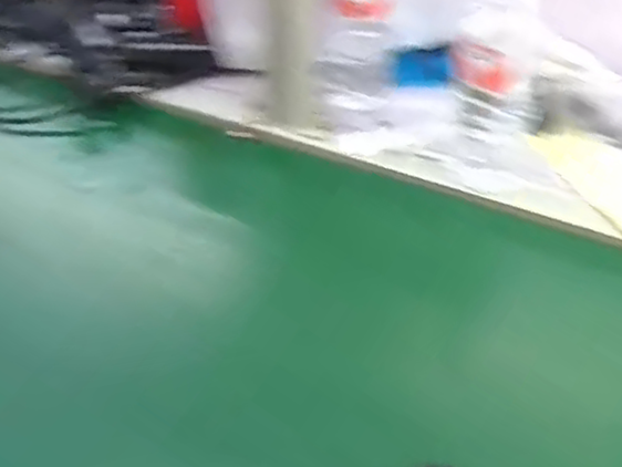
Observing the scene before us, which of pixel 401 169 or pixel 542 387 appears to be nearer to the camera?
pixel 401 169

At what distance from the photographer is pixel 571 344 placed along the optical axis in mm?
880

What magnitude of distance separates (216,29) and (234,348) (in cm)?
33.1

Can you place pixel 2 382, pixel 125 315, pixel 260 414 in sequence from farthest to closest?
pixel 260 414
pixel 125 315
pixel 2 382

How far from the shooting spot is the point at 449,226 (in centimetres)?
88.7

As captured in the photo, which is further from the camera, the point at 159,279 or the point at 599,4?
the point at 599,4

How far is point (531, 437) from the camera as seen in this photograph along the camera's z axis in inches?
34.57

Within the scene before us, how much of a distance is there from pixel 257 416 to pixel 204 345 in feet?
0.31

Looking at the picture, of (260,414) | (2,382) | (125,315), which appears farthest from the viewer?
(260,414)

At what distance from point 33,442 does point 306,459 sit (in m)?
0.27

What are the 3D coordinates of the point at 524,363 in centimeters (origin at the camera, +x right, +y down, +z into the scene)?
(23.8, 14.5, 88.7)

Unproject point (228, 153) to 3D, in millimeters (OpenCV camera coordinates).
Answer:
(-83, -84, 840)

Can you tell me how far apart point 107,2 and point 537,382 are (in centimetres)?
66.0

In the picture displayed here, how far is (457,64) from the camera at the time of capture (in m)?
0.67

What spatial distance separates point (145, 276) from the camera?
0.74 meters

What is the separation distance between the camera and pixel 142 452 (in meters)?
0.77

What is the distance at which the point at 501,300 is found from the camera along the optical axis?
891 mm

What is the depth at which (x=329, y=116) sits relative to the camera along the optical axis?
2.776ft

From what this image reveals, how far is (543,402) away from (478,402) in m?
0.07

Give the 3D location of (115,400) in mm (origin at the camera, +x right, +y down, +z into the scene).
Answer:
(-164, 140, 746)

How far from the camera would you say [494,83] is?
2.145ft

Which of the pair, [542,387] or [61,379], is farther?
[542,387]

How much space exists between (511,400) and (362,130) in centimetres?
34.0
